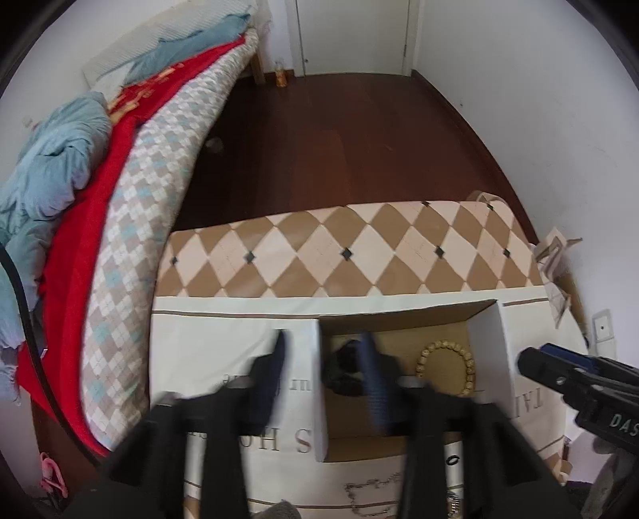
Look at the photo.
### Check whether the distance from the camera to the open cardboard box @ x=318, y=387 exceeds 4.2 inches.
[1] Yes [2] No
[1]

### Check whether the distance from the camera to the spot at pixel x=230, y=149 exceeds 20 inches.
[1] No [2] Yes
[2]

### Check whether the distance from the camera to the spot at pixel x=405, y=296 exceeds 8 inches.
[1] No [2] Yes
[2]

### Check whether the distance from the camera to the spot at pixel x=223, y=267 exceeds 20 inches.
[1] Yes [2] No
[2]

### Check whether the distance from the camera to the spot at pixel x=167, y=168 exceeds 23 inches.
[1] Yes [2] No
[2]

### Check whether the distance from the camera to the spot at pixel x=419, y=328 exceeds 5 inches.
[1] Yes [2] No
[1]

